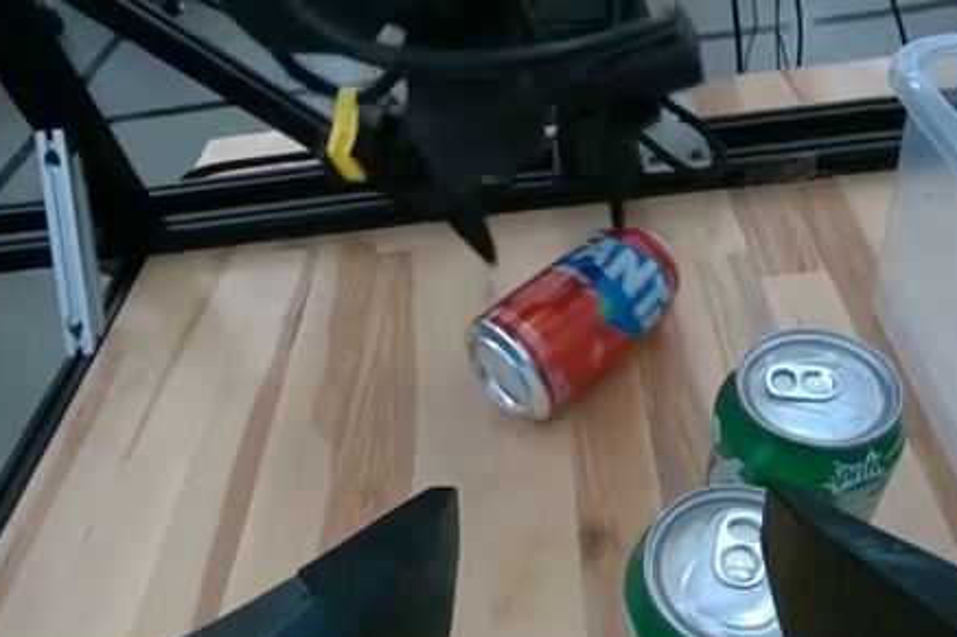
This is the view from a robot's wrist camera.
Question: Is the gripper pointing at the green can near (x=809, y=401) tightly enough, meaning within 0.03 m? Format: JSON
Answer: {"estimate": false}

Question: how far forward must the claw go to be level with the green can near (x=809, y=401)
Measure in m. Roughly is fine. Format: JSON
Answer: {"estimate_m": 0.13}

